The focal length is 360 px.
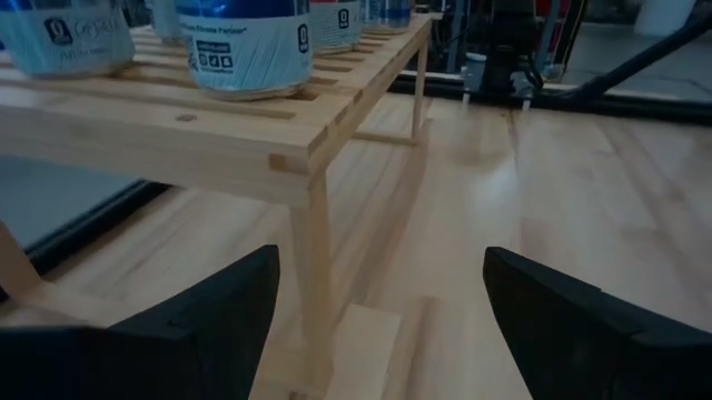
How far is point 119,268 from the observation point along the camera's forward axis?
0.307 meters

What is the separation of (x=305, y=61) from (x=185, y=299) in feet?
0.408

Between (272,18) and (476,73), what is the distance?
0.629 metres

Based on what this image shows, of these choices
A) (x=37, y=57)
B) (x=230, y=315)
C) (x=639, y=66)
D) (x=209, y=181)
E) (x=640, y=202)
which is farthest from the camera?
(x=639, y=66)

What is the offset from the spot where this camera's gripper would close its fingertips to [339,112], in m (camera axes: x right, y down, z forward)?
(-0.018, -0.057, 0.042)

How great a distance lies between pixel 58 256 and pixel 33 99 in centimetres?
21.5

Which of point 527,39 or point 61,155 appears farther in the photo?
point 527,39

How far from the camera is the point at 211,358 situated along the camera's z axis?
6.5 cm

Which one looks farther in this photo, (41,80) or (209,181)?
(41,80)

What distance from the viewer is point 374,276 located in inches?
11.89

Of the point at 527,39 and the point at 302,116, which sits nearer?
the point at 302,116

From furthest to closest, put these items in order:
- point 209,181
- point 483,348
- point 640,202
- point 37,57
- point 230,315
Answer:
point 640,202 > point 483,348 > point 37,57 > point 209,181 > point 230,315

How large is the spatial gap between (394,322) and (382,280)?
0.043 meters

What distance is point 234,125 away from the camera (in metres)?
0.137

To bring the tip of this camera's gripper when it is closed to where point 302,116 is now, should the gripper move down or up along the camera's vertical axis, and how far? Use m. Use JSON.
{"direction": "up", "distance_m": 0.055}

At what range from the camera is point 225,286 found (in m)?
0.075

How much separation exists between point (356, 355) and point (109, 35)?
23.8 centimetres

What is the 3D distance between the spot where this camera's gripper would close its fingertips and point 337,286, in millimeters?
191

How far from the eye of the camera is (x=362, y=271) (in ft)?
1.007

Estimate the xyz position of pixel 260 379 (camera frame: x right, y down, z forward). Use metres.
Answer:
(-0.061, 0.110, 0.223)

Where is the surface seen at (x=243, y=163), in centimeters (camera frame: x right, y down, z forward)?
(-4.3, -1.5, 13.4)

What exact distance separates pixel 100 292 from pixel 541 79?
73.1cm

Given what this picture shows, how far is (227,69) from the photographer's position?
14.7 cm

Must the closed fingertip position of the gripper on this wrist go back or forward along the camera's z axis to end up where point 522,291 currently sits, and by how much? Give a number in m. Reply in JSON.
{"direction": "back", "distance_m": 0.022}

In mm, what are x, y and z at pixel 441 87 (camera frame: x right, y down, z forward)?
(161, -227, 702)

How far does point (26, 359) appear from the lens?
0.036m

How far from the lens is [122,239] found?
1.106 ft
